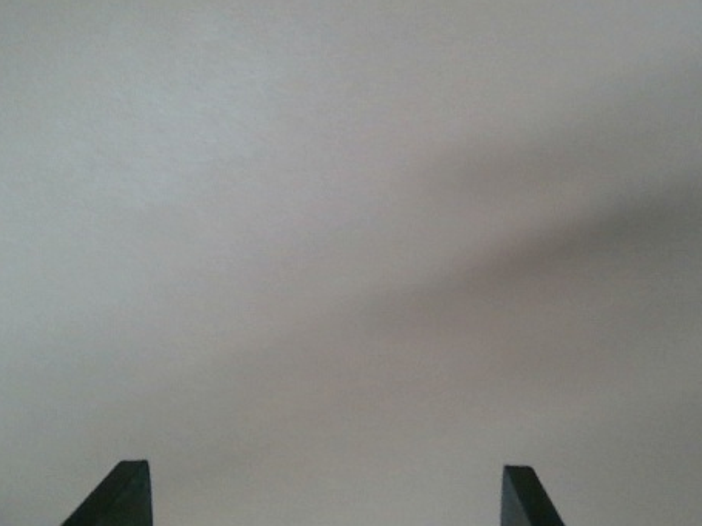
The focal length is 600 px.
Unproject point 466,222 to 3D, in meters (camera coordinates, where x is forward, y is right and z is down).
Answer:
(0.400, 0.078, -0.027)

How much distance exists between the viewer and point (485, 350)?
16.55 inches

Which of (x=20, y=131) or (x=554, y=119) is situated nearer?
(x=554, y=119)

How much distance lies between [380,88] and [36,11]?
0.774 ft

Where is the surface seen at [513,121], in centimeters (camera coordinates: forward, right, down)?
(38.1, 10.5, -9.2)

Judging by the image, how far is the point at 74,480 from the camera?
49.1cm

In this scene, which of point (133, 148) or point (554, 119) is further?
point (133, 148)

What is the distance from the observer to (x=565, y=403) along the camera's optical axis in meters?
0.423

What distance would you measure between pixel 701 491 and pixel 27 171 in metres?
0.540

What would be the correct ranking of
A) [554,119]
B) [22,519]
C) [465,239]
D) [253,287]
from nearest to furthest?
[554,119], [465,239], [253,287], [22,519]

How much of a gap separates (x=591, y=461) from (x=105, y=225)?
392 millimetres

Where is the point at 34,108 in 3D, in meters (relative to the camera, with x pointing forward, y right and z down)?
(0.418, -0.219, -0.107)

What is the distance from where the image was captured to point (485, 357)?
1.383 feet

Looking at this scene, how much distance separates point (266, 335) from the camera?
438 mm

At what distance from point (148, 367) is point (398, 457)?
0.658ft

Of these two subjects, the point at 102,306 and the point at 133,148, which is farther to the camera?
the point at 102,306

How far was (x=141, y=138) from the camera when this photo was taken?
414mm

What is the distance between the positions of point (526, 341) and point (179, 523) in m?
0.314

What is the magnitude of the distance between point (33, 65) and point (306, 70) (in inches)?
7.44

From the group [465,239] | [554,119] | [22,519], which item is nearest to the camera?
[554,119]

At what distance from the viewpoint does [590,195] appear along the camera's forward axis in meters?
0.386

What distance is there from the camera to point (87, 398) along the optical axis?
0.470m

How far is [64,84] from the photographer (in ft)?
1.347
